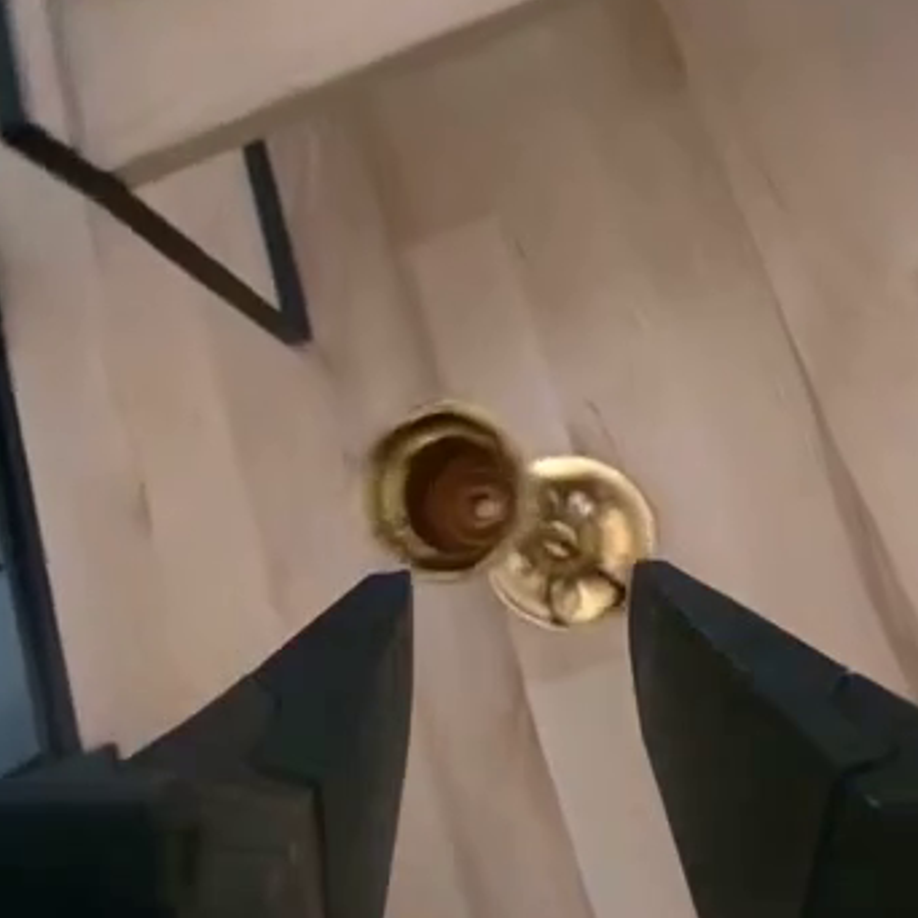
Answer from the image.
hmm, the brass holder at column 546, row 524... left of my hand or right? right
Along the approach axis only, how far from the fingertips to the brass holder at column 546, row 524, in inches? 8.4
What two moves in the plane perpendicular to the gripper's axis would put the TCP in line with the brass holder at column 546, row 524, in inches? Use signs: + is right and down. [1.1, 3.6]
